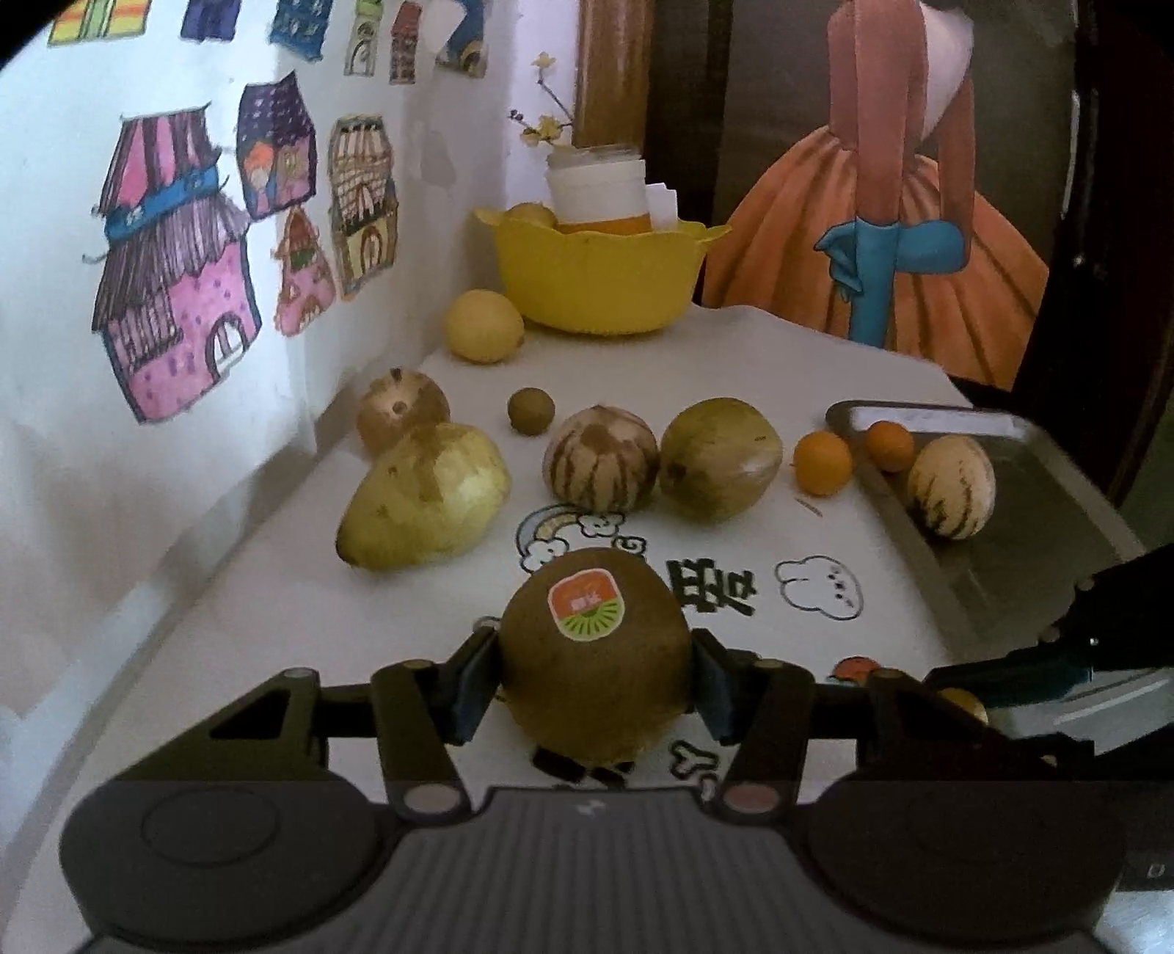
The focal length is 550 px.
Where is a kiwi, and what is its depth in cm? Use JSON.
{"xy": [593, 637], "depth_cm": 13.1}
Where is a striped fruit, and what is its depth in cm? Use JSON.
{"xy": [601, 459], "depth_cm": 23.1}
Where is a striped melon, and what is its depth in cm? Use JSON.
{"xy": [952, 478], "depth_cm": 23.2}
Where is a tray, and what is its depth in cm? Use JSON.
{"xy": [996, 588], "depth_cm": 21.9}
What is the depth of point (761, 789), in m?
0.06
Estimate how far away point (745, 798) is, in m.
0.06
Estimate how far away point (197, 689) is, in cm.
14.6
